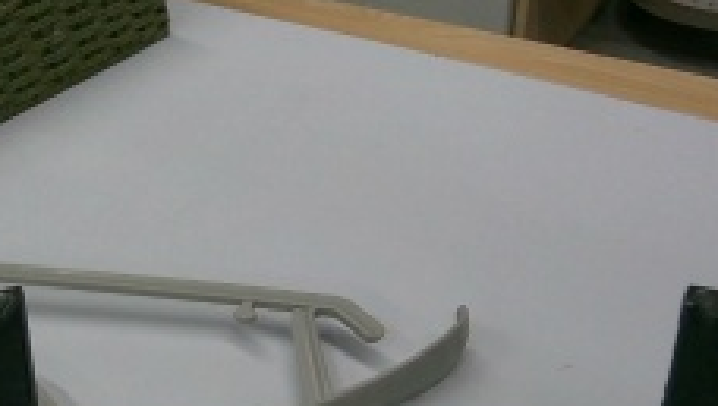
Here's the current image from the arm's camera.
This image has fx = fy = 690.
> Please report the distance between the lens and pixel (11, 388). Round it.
8 cm
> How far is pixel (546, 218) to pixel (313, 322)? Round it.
14 cm
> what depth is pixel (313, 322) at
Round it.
29 cm
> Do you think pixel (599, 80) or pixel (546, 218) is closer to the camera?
Pixel (546, 218)
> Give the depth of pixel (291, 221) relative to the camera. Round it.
37 cm
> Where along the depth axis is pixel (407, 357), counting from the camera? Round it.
29 cm
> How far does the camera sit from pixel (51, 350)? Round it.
30 cm
